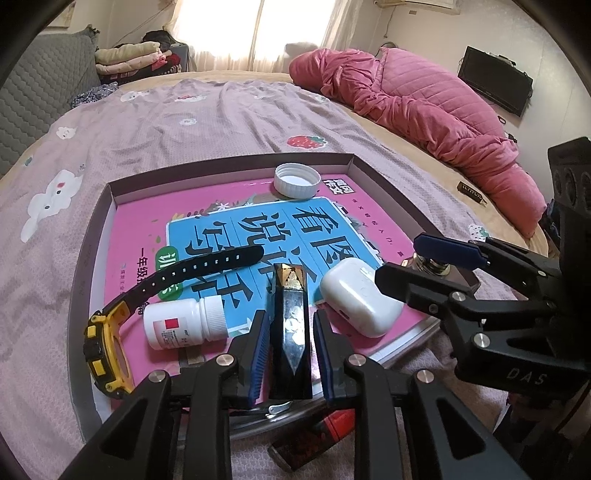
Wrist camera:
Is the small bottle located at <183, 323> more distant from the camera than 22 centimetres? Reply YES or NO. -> NO
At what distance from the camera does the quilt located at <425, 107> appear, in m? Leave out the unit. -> 0.535
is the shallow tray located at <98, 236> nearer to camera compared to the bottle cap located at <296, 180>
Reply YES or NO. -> YES
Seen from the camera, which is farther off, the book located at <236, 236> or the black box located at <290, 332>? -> book
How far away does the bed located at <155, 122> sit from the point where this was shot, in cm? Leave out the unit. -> 33.5
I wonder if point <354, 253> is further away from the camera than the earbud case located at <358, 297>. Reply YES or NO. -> YES
